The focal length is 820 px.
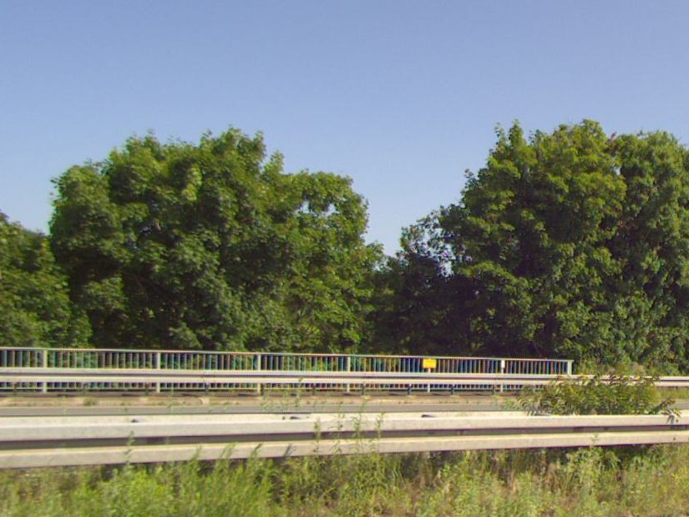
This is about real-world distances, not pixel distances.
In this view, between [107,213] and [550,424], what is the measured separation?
17623 millimetres

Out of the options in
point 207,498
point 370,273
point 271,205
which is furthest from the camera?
point 370,273

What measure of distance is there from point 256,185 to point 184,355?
523 centimetres

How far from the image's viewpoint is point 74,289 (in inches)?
1094

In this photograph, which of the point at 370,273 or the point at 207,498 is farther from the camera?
the point at 370,273

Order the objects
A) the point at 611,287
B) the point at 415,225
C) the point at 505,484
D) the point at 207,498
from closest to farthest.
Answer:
the point at 207,498 → the point at 505,484 → the point at 611,287 → the point at 415,225

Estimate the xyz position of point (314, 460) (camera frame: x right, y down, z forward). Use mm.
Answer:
(-249, 1618, 6942)

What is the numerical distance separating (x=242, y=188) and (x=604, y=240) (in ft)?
55.9

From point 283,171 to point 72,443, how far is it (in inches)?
933

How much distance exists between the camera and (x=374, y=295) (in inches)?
1173

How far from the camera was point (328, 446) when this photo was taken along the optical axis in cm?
716

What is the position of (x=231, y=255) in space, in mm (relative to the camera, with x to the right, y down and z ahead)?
(-3230, -22, 25982)

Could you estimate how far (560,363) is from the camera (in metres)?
28.7

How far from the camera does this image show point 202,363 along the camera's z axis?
23324mm

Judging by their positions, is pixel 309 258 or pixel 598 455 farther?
pixel 309 258

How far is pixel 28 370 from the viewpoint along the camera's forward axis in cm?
1952

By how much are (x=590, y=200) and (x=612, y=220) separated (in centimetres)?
347

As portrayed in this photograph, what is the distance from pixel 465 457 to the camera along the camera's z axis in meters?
7.90

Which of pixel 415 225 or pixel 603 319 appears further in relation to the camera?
pixel 415 225

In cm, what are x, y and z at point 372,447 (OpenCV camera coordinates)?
(22, 150, 685)

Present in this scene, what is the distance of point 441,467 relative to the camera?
7266 mm

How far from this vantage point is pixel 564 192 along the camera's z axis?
2742 cm

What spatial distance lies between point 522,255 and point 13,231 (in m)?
15.8
